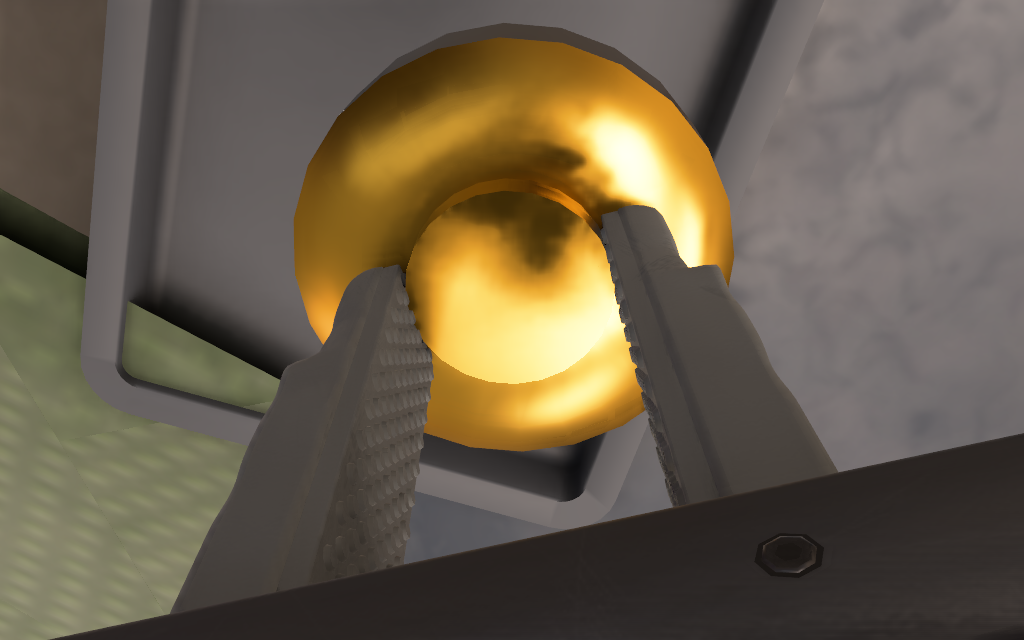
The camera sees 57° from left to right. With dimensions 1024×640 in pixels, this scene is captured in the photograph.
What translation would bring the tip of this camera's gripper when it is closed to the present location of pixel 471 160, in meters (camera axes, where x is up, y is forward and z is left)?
(0.025, -0.010, 0.008)

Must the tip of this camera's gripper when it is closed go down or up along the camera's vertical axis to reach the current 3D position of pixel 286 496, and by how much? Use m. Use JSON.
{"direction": "down", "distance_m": 0.026}

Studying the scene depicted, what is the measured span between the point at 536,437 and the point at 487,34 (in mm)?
85

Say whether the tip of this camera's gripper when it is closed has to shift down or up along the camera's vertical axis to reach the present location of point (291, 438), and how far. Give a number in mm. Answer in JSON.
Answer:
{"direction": "down", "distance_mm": 21}

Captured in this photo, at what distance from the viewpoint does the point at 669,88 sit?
36.9 centimetres

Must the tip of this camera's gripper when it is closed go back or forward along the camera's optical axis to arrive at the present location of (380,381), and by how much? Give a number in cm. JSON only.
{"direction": "back", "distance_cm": 4.2}

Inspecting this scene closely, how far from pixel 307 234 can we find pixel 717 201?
82 mm

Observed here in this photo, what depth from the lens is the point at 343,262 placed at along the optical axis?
0.185m

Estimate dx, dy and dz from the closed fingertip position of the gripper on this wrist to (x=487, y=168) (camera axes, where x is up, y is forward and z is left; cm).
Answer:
(2.3, -0.9, 0.5)

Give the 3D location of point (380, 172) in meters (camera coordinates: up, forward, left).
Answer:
(0.028, 0.177, 0.025)

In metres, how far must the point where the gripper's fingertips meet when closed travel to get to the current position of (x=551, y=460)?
0.272

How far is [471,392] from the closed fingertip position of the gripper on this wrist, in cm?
2.5

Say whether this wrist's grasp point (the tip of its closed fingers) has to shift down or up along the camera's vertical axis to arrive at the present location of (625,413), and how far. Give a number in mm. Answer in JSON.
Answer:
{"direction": "down", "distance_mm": 26}

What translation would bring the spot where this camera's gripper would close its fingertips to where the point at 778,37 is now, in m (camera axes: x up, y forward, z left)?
(0.094, 0.142, -0.093)

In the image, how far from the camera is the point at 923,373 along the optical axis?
0.421 m

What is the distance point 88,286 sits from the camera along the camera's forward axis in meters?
0.391

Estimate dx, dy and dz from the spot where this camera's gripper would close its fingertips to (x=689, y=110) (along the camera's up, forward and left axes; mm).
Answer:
(78, 186, -70)

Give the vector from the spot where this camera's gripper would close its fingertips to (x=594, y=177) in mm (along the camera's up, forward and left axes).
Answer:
(22, -9, -15)

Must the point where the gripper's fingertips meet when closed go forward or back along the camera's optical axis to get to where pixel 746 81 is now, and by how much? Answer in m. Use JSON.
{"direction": "forward", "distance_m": 0.149}

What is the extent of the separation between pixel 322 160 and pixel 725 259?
0.082 meters
